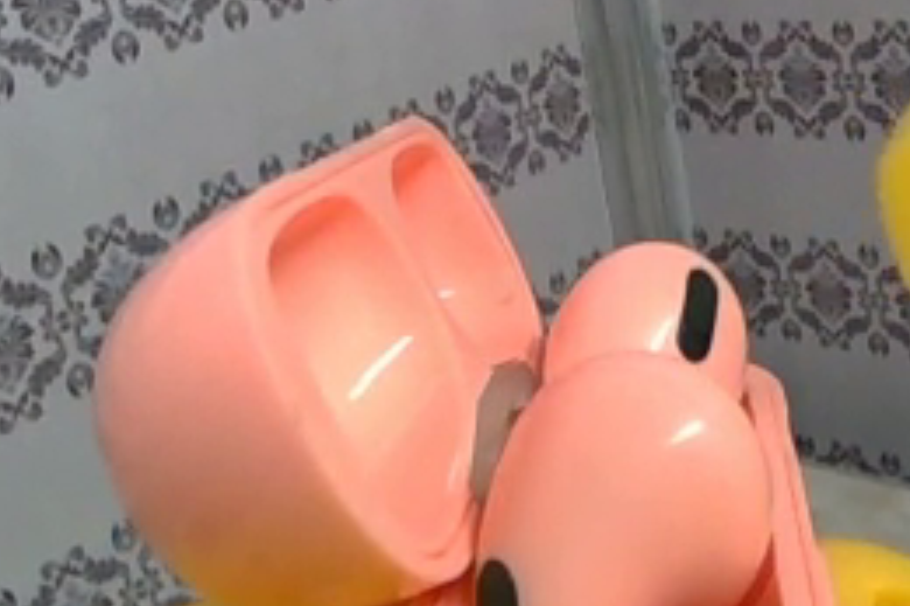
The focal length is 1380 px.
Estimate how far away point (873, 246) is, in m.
0.79
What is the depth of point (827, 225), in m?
0.81
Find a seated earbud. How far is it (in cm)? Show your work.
Pixel: (624, 520)
Opposite edges: (484, 511), (768, 511)
Span in the image = 768 - 484 = 284 px
Real span ~ 1.4 cm
Distance = focal length * real span / span in the image = 1380 * 1.4 / 284 = 6.8 cm
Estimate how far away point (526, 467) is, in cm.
6.9
